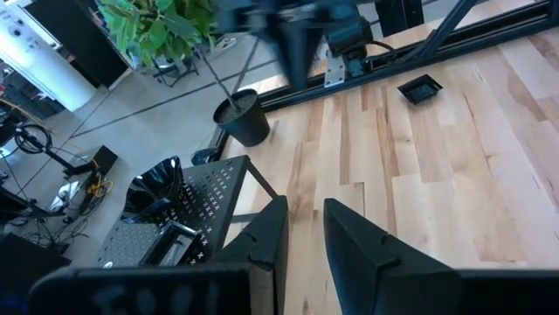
* **the spot at (207, 92) depth value:** 328 cm.
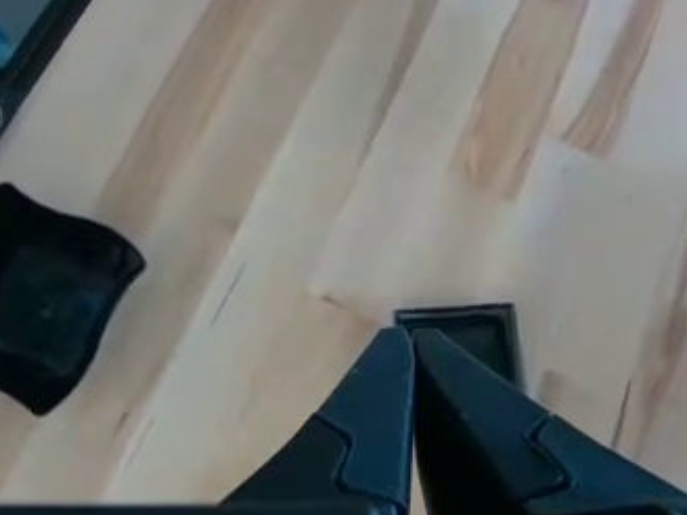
* **the spot at (216, 231) depth value:** 36 cm.
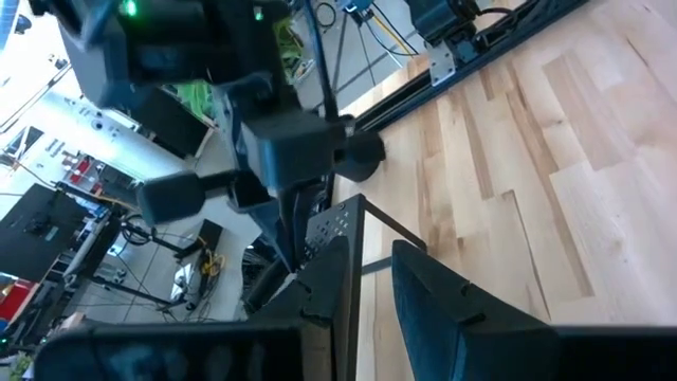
* **the spot at (182, 44) depth value:** 20 cm.
